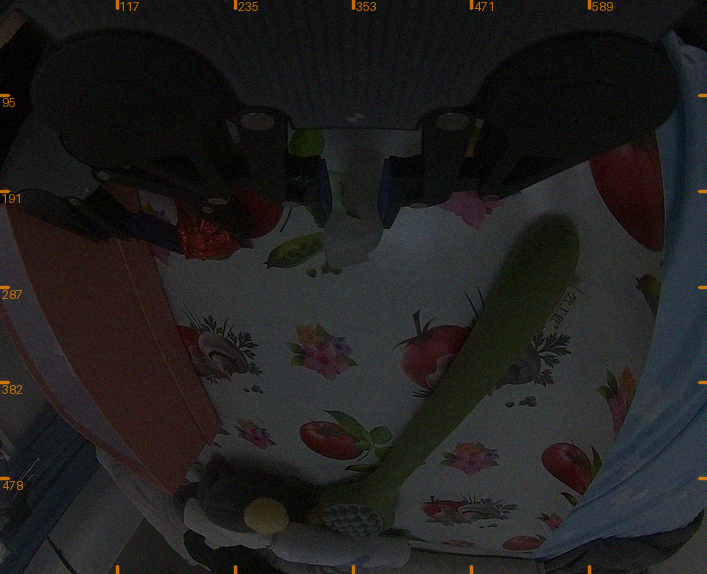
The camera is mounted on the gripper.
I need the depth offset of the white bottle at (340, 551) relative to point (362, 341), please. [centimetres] 9.9 cm.
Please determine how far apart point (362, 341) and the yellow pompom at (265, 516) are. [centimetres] 26.7 cm.
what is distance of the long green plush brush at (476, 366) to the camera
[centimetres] 20.1 cm.
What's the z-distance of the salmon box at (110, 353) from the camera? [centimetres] 22.1 cm.
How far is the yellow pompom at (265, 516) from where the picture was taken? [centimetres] 32.2 cm.
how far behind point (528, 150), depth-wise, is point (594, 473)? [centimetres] 12.4 cm.
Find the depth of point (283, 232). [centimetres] 21.5 cm.
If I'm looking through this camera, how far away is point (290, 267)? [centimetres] 22.9 cm.
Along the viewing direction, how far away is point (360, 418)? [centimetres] 29.4 cm.
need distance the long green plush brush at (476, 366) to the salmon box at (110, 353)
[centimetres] 28.5 cm.
